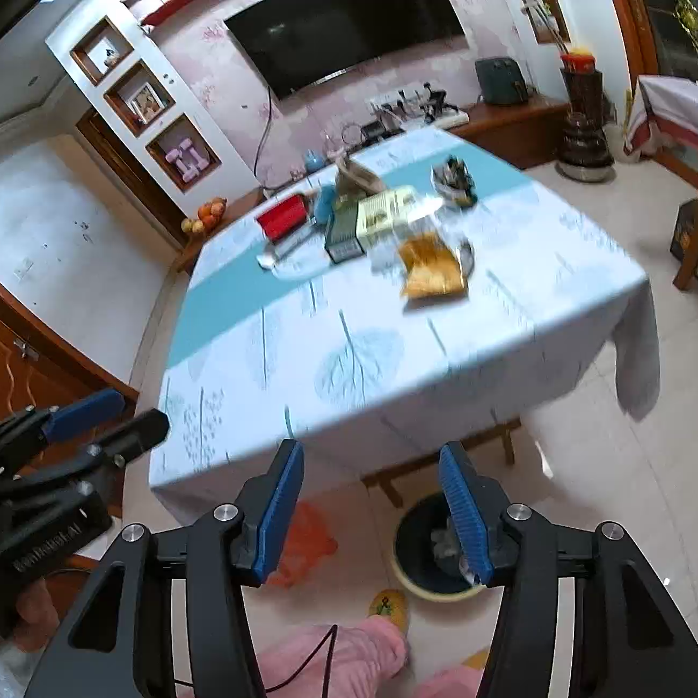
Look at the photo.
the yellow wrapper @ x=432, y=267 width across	0.065 meters
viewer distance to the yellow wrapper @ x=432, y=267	0.376 meters
